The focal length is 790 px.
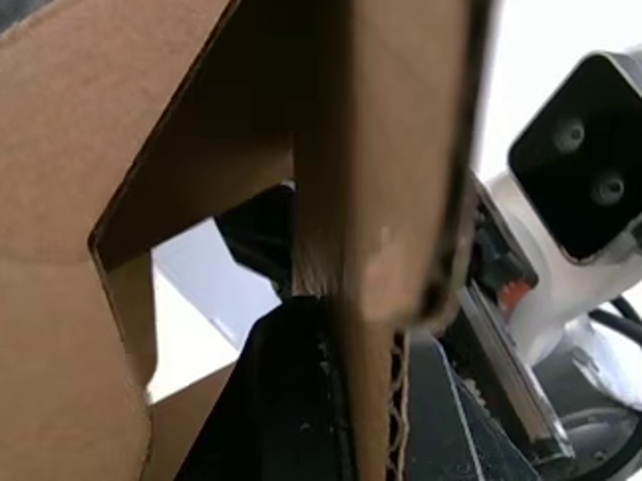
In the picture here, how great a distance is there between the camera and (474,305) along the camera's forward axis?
0.634ft

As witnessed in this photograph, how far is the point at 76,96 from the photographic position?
7.3cm

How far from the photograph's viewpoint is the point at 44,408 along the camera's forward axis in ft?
0.231

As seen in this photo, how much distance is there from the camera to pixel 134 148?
0.072 m

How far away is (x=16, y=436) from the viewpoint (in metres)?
0.071

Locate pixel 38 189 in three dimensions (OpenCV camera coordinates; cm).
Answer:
(-2.7, -0.5, 7.3)

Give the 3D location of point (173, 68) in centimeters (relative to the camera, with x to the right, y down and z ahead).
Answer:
(-1.3, -1.6, 7.1)

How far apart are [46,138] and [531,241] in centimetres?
16.7

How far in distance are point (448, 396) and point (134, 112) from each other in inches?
1.53

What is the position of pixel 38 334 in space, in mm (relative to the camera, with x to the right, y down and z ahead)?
(-26, 9, 71)

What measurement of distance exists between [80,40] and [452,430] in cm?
5.0

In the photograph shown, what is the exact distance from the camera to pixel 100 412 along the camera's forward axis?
7.0 centimetres

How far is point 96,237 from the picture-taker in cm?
7.4

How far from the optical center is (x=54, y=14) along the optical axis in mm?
77

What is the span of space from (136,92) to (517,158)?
15.5 cm

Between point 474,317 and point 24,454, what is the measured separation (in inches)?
5.40

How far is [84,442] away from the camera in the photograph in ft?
0.229

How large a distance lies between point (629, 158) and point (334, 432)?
14.8 centimetres
